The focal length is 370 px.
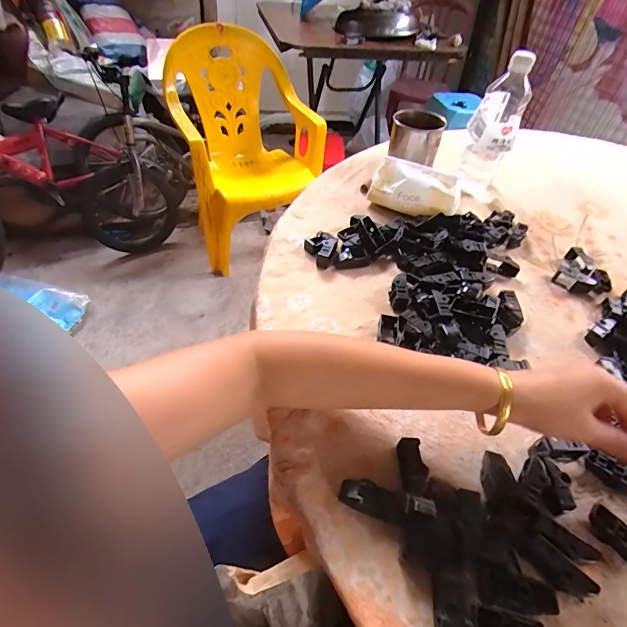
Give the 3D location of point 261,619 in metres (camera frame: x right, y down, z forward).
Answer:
(-0.073, 0.424, 0.510)

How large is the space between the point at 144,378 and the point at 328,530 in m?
0.194

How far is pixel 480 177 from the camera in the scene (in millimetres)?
654

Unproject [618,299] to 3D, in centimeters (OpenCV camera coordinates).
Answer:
(40.4, -1.8, 48.7)

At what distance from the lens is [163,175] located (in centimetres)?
165.9

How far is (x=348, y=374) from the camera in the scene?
1.027 ft

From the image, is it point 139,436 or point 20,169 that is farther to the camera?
point 20,169

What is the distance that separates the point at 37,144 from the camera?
49.75 inches

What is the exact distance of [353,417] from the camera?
1.210ft

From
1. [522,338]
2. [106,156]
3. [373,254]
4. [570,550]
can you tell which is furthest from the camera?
[106,156]

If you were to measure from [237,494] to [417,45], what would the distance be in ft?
6.252

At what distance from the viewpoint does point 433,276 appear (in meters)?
0.485

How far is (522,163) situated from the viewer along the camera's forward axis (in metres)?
0.765

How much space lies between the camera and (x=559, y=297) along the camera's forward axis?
1.650 feet

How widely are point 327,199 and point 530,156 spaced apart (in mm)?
492

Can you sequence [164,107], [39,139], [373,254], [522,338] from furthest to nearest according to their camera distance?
[164,107] → [39,139] → [373,254] → [522,338]

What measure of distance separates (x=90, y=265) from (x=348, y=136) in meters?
1.802

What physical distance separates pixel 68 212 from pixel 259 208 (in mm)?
743

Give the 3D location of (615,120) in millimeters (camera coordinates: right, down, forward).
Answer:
(1613, -1031, 1961)

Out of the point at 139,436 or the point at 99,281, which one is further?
the point at 99,281

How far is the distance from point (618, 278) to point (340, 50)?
58.57 inches

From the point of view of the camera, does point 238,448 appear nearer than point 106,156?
Yes

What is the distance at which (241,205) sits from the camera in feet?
4.514
